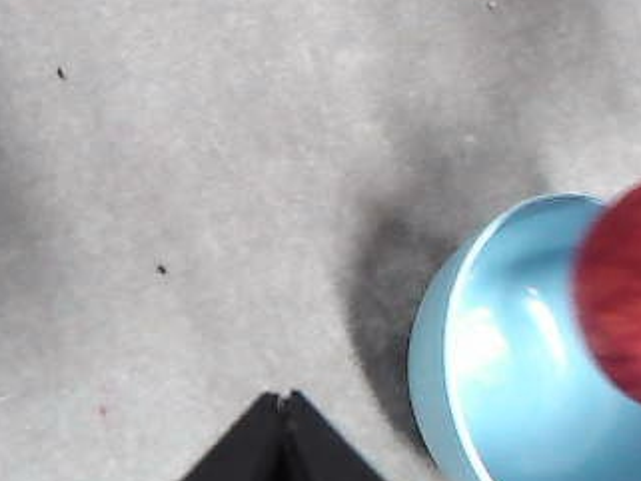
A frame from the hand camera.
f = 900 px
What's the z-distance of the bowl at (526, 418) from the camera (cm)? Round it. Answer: approx. 35 cm
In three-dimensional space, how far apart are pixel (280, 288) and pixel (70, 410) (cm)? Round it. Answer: approx. 8 cm
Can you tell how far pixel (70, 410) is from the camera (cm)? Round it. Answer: approx. 27 cm
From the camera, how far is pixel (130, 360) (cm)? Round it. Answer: approx. 28 cm
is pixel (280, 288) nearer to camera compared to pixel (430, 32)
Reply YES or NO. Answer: YES
